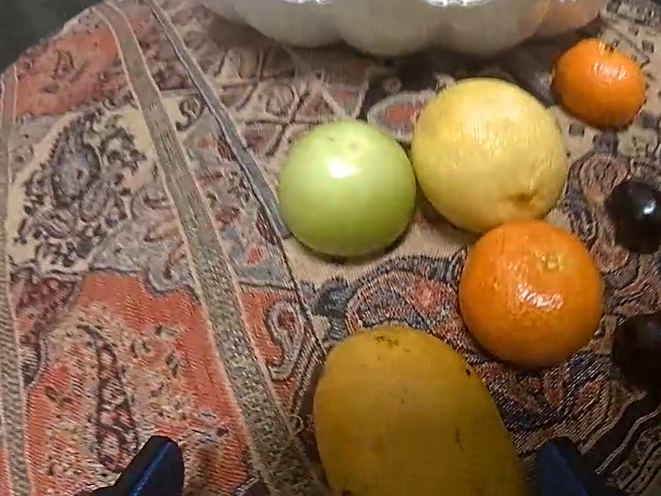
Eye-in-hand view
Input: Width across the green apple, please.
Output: 0.046 meters
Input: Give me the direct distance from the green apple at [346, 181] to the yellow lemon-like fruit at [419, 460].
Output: 0.086 meters
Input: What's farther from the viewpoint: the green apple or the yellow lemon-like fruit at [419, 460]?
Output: the green apple
